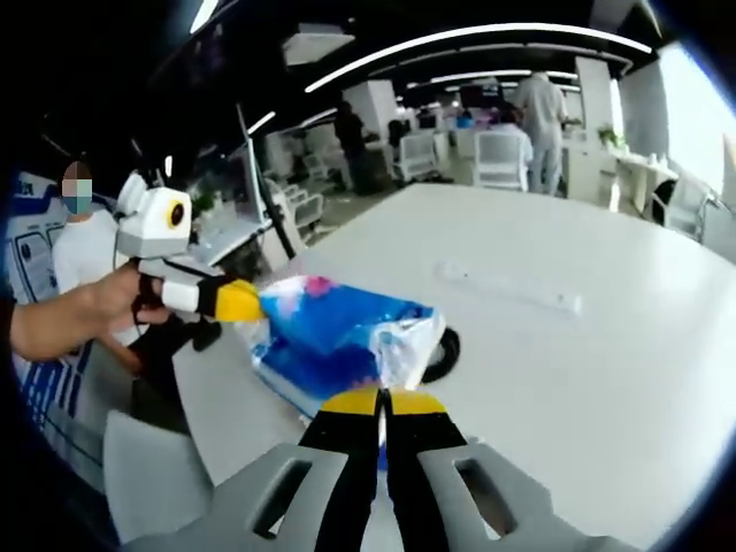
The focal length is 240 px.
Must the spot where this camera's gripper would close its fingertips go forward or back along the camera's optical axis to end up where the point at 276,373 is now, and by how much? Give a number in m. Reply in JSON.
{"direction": "forward", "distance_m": 0.041}

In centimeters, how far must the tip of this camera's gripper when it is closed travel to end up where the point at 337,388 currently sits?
4.4

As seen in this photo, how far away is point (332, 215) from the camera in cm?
319.3

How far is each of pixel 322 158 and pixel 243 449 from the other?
464.6cm

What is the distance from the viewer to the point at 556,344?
0.947 feet

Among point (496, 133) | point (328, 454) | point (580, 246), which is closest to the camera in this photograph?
point (328, 454)

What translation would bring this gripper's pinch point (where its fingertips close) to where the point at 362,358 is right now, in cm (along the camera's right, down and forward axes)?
(-2.1, -1.0, 0.8)

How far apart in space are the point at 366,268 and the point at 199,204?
2917 millimetres

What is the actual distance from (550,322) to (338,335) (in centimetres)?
34.7

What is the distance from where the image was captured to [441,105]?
3.018 meters

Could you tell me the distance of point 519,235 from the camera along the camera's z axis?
0.545 m

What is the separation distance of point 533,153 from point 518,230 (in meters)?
2.037

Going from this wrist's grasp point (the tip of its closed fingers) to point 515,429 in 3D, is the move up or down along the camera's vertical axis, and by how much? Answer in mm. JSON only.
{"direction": "down", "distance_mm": 124}

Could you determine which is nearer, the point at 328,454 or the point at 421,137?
the point at 328,454

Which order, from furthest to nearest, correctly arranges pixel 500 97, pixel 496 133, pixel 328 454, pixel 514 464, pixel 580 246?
pixel 500 97 → pixel 496 133 → pixel 580 246 → pixel 514 464 → pixel 328 454

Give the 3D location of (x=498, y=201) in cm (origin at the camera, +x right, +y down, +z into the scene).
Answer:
(40.8, -27.0, 73.7)

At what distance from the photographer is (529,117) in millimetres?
1606

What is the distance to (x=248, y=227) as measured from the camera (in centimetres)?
62.9

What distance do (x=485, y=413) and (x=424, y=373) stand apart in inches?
3.98

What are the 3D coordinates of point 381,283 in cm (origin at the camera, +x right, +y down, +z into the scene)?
(0.3, 0.7, 51.5)

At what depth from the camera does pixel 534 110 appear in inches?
59.86

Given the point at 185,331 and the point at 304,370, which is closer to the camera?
the point at 304,370

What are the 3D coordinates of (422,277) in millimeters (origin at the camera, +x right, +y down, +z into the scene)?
(88, -5, 500)

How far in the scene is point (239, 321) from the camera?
0.168m

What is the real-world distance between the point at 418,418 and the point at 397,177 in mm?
3043

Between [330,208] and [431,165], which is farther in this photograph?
[330,208]

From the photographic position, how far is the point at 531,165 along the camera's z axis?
6.266ft
